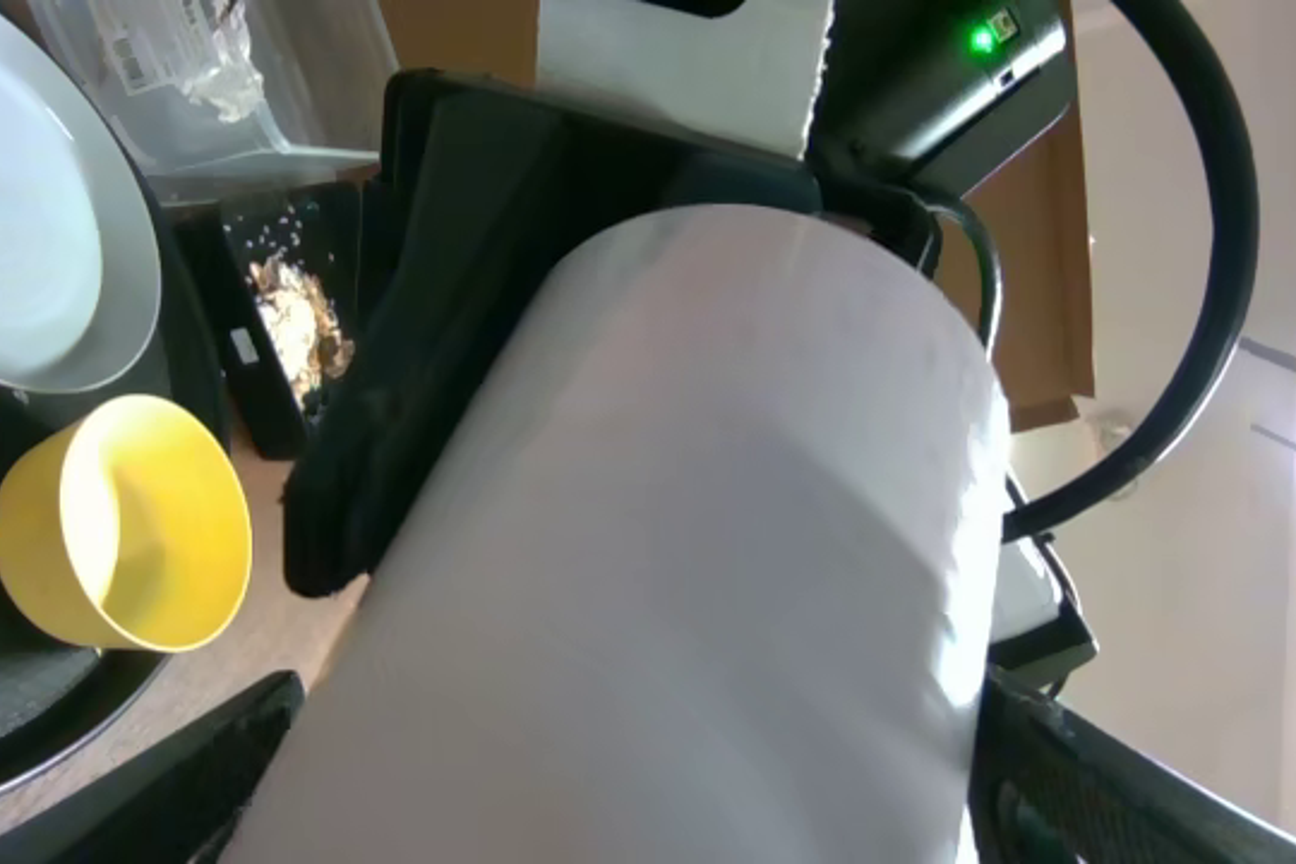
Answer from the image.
1. More than 0.074 m wide: is that true of the yellow bowl?
Yes
